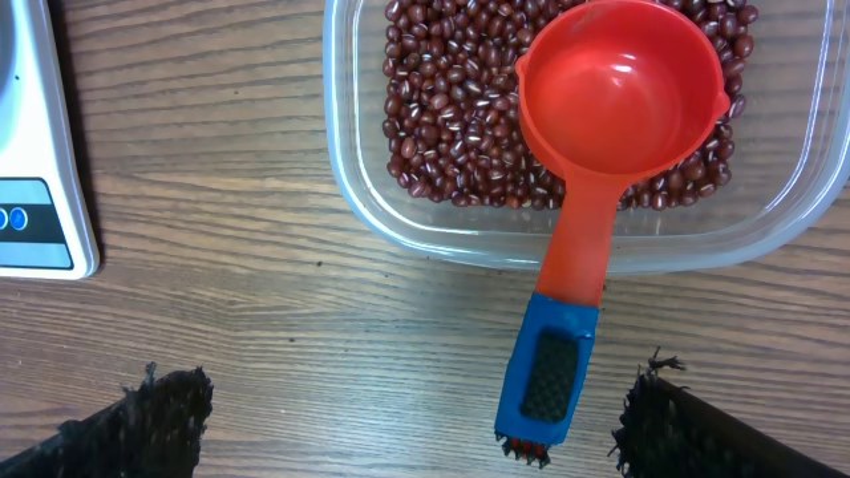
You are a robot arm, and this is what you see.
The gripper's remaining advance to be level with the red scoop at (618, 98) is 9 cm.
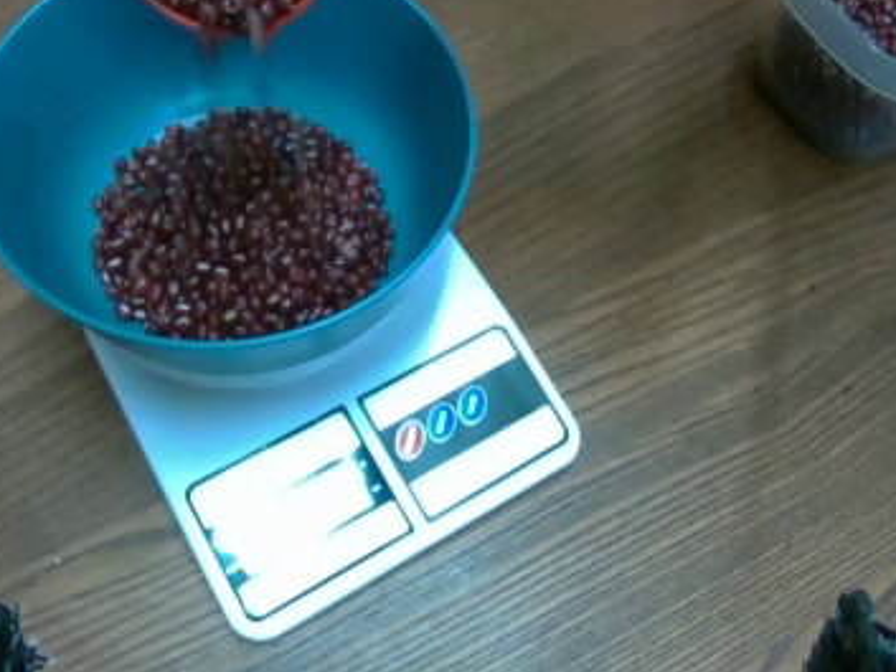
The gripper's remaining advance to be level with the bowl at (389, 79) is 27 cm.
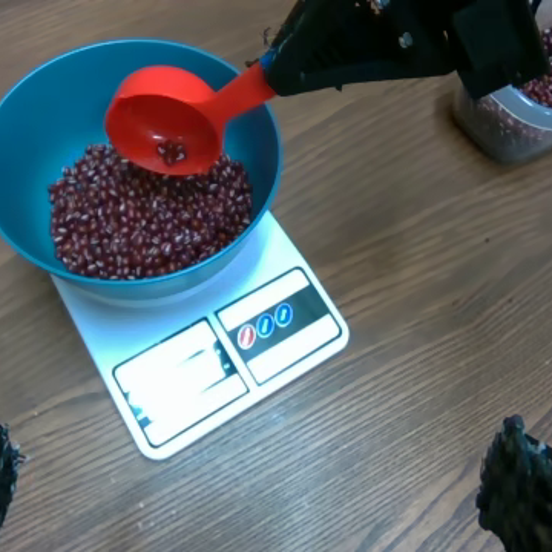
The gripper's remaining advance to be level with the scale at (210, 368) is 18 cm.
